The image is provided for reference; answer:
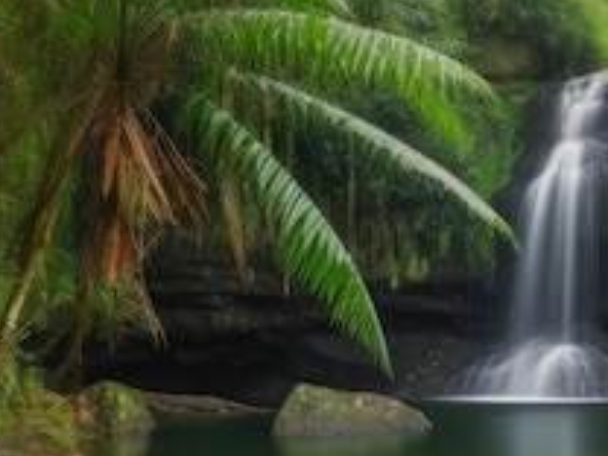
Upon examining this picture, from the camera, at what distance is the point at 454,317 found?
20.3m

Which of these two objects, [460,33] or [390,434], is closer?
[390,434]

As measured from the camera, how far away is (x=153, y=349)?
2009cm

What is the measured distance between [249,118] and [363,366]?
436 inches

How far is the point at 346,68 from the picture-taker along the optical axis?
7.26 meters

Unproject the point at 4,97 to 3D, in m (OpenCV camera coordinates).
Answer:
(-1.60, -0.71, 7.07)

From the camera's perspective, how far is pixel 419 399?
62.8 ft

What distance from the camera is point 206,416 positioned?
57.2 feet

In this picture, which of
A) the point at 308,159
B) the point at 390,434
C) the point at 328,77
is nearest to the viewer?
the point at 328,77

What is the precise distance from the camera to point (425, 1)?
1892 centimetres

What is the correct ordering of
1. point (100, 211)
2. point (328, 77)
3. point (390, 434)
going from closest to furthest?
point (100, 211) < point (328, 77) < point (390, 434)

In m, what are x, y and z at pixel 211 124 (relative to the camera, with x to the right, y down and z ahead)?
(-0.52, -0.61, 7.35)

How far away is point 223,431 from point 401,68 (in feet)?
28.9

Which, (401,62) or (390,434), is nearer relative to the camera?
(401,62)

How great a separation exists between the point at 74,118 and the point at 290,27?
1.28m

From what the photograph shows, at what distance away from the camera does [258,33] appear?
6.98 meters

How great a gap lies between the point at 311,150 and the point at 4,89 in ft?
36.8

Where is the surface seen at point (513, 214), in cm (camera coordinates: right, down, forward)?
(339, -22, 1957)

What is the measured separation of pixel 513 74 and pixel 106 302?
14.6 meters

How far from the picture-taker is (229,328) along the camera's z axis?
779 inches

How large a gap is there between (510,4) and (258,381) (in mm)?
7913

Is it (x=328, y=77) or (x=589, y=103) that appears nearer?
(x=328, y=77)

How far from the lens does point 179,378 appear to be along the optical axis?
20.7m
